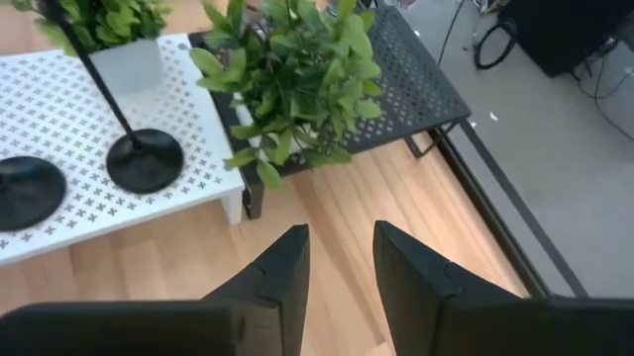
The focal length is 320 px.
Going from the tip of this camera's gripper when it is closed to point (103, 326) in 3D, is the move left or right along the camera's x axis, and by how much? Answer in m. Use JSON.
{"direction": "left", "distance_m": 0.034}

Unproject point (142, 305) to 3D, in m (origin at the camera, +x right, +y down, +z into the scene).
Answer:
(-0.019, 0.014, 0.035)

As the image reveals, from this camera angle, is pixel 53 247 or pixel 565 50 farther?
pixel 565 50

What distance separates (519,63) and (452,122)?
2.208 m

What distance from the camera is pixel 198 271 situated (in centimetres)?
40.7

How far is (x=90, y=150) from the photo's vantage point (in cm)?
30.7

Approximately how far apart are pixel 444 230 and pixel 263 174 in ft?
1.183

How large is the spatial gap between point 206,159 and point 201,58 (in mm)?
122

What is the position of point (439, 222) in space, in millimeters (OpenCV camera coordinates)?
(199, 68, 511)

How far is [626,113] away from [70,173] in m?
2.978

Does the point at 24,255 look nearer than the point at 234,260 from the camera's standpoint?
Yes

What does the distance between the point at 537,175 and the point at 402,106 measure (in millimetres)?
1740

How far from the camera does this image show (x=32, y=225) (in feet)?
0.875

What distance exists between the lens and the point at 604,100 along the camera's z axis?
7.053ft

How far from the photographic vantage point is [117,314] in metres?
0.034

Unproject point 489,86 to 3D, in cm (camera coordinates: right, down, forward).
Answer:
(109.5, -58.2, 199.2)

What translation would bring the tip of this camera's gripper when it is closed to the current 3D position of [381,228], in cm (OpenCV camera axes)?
(1.0, -0.3, -1.1)

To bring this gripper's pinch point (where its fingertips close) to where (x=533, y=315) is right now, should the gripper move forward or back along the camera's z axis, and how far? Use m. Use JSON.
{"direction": "back", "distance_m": 0.068}

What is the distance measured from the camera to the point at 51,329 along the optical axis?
3.5 cm

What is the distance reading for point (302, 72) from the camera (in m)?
0.234

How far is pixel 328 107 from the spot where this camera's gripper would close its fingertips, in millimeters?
146

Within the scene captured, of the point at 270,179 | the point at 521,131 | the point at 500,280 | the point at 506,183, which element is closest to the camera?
the point at 270,179

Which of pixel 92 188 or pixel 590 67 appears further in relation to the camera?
pixel 590 67

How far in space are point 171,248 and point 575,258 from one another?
1906mm

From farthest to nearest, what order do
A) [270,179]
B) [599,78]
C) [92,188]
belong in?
[599,78] > [92,188] > [270,179]

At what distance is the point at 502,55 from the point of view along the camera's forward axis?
6.274ft

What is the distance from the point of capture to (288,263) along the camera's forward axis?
0.072 meters
